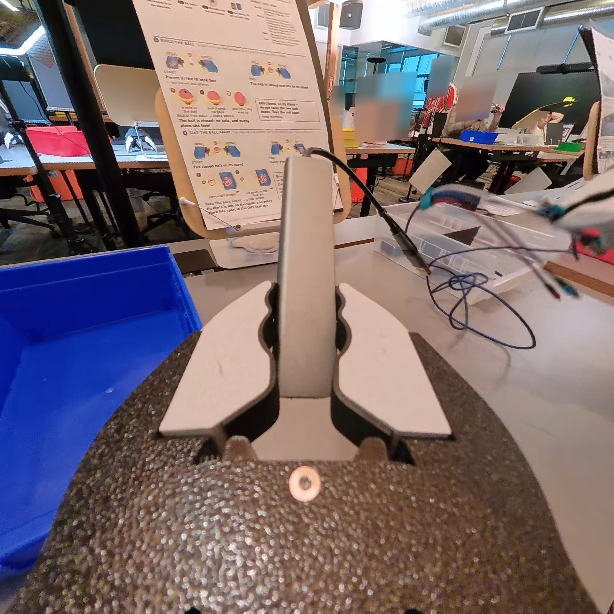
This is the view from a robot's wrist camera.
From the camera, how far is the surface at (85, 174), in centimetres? ~145.6 centimetres
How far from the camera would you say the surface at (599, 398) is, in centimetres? ~32.6 centimetres
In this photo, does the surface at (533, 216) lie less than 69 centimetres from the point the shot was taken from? No
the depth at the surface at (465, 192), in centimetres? ~57.9 centimetres
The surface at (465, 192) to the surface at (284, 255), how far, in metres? ~0.624 metres
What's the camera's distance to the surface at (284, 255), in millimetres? ~130 millimetres
